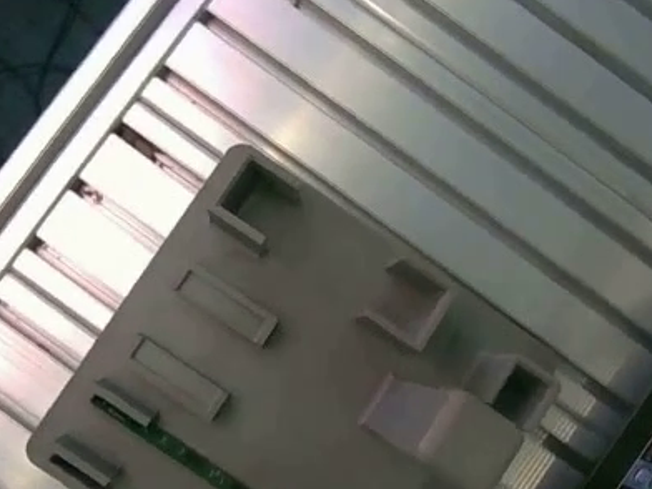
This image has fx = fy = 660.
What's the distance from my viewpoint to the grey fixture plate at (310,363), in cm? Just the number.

35.0

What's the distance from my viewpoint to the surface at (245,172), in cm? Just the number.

32.9

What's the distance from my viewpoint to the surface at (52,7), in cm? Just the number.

119.6

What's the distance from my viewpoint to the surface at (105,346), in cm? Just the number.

34.0

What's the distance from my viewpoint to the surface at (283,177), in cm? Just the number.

32.6

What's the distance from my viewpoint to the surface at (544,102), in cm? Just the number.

39.3

